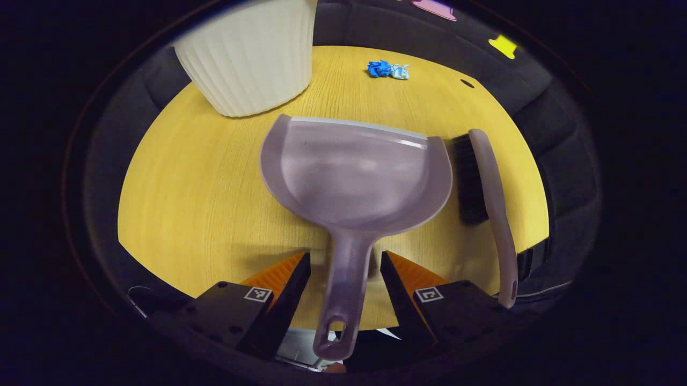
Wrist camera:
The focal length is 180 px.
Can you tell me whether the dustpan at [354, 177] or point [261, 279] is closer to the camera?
Point [261, 279]

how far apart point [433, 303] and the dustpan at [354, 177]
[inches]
5.9 in

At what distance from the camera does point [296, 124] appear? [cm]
17.8 cm

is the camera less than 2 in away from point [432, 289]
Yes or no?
No

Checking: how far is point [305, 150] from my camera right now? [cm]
18.0 cm

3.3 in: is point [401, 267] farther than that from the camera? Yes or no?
Yes

